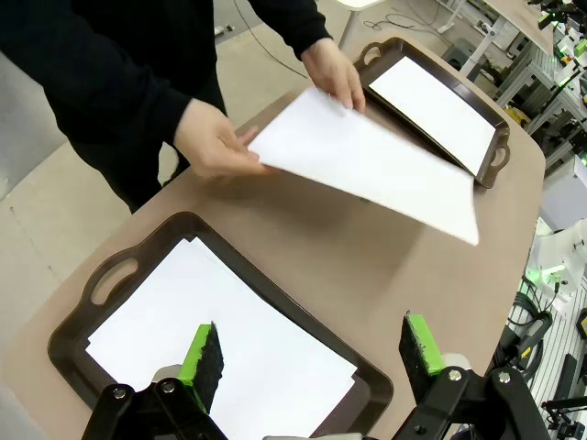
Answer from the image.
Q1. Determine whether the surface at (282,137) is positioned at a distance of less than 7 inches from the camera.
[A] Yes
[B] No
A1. B

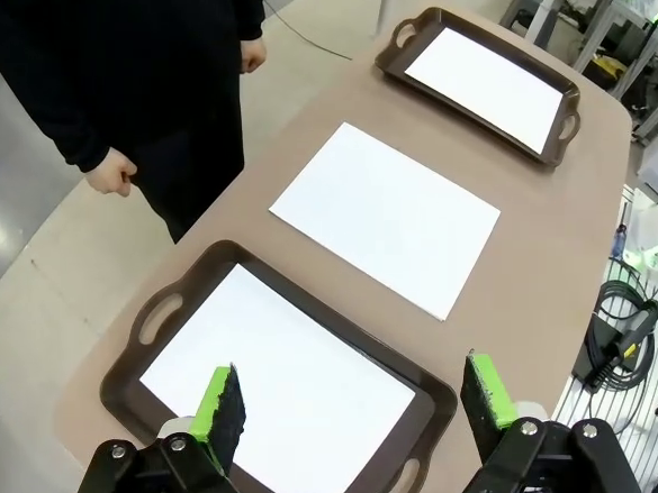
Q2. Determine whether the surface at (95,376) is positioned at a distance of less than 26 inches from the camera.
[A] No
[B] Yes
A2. B

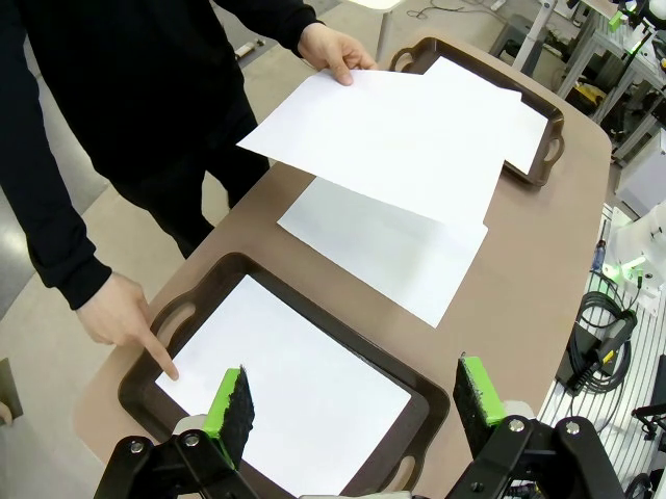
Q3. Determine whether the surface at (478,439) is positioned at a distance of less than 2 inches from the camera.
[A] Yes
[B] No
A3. B

